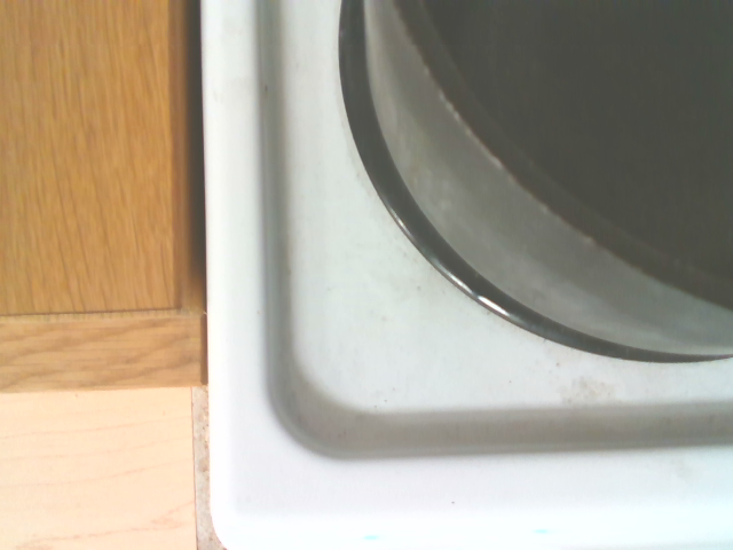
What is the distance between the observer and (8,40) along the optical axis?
201 millimetres

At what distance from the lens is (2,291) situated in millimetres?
197

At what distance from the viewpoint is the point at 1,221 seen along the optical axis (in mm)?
199
